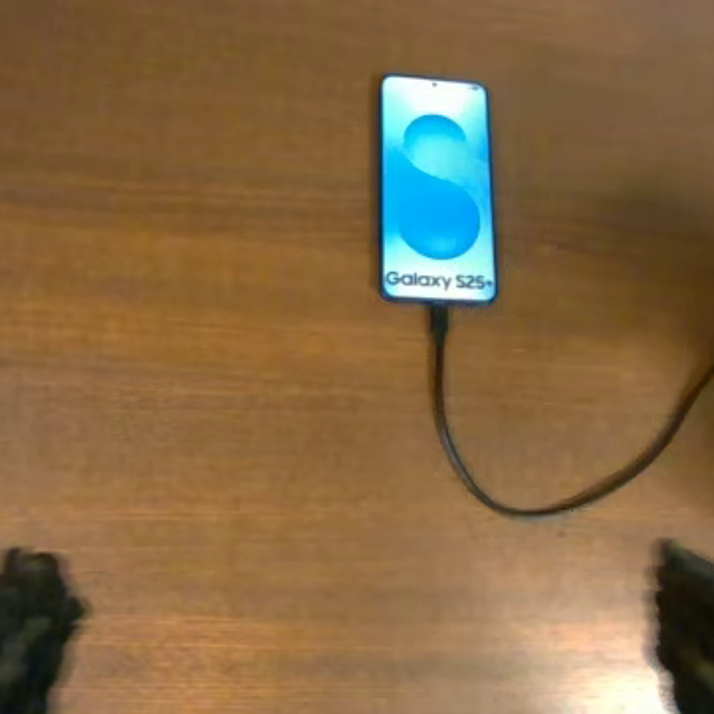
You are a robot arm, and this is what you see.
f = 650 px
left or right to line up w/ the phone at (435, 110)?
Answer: right
